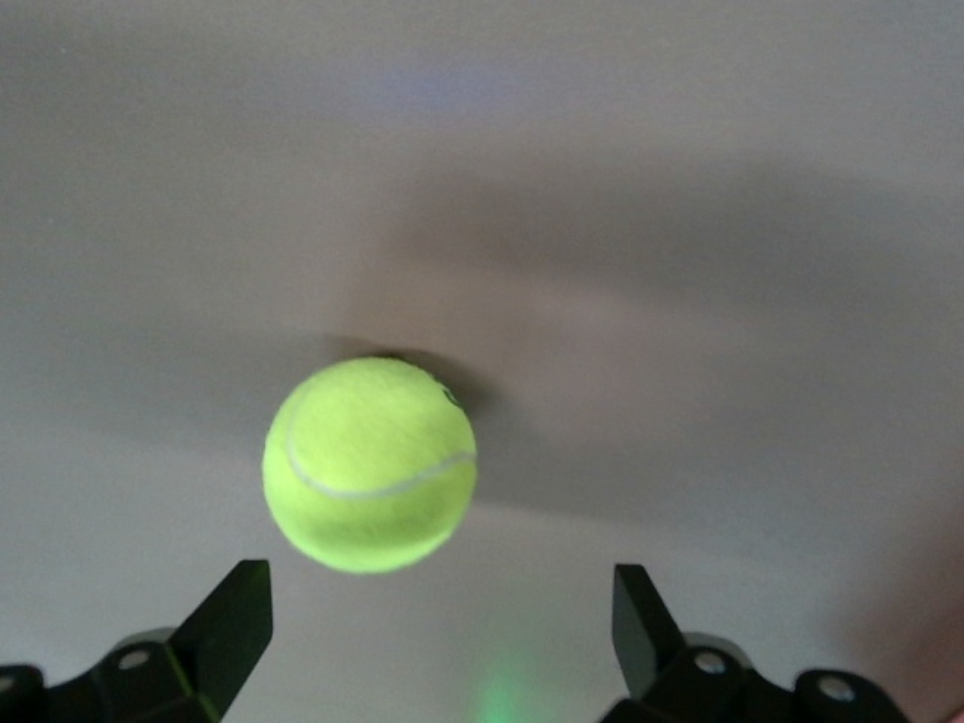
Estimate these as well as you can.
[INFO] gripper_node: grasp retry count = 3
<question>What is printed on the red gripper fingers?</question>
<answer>The gripper fingers are black, with no visible print.</answer>
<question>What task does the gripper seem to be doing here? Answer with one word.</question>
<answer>Grasping</answer>
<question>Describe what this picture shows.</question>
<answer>A yellow-green tennis ball rests on a plain grey surface, with the two black fingers of an open gripper at the bottom of the view.</answer>
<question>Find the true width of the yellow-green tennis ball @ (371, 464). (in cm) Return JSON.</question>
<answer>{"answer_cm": 6.0}</answer>
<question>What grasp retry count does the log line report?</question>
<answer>The log reports a grasp retry count of 3.</answer>
